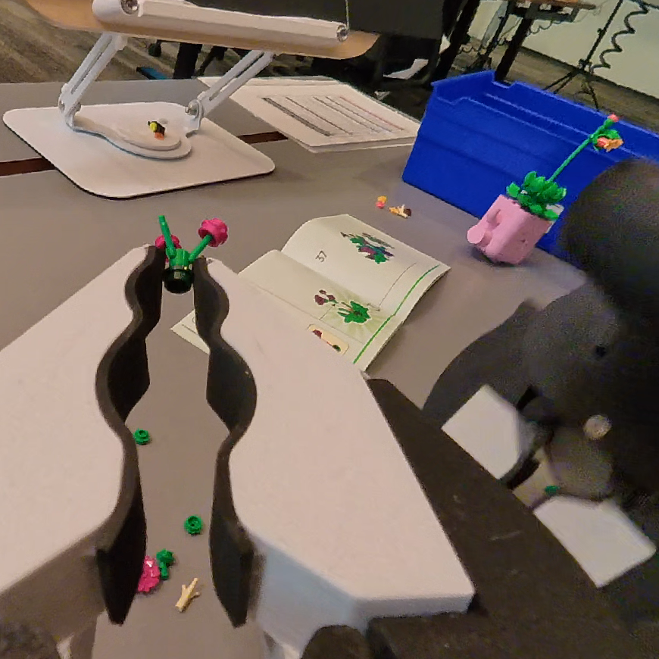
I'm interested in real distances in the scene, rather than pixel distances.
[request] What distance separates point [217, 115] from point [365, 384]?
[reply] Best guess: 645 millimeters.
[request] Can you tell how far point [195, 370] is from the camera?
[reply] Approximately 332 millimeters.
[request] Estimate the distance between the camera and point [365, 384].
[reply] About 97 millimeters from the camera.
[request] At what distance from the camera does point [217, 115] appear?
[reply] Point [217, 115] sits about 676 millimeters away.
[request] How far into the scene is point [68, 137], counting from the camera?
[reply] It's about 493 millimeters away.
